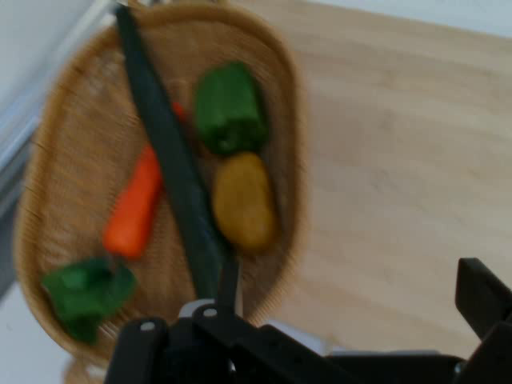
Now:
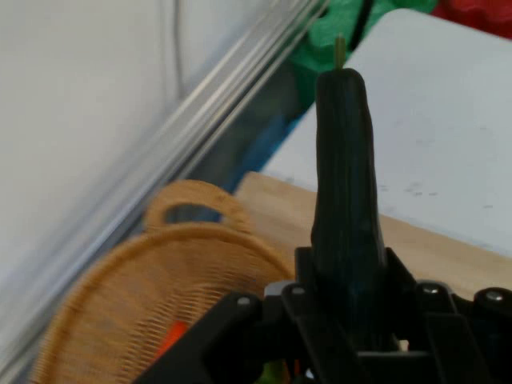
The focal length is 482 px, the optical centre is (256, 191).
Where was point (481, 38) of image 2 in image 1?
out of view
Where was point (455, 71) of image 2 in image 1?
out of view
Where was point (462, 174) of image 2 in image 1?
out of view
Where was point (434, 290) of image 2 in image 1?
on the gripper
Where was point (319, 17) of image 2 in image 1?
out of view
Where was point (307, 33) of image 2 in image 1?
out of view
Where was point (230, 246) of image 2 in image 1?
[207, 28]
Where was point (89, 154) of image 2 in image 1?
out of view
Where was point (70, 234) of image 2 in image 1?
[45, 63]
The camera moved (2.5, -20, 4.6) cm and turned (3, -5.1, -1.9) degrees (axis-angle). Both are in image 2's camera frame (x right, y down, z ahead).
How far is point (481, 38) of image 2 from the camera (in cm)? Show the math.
Same point in image 1: out of view, so can't triangulate
Estimated depth ≈ 62.6 cm
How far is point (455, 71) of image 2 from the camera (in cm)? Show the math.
Same point in image 1: out of view, so can't triangulate
Estimated depth ≈ 60.9 cm
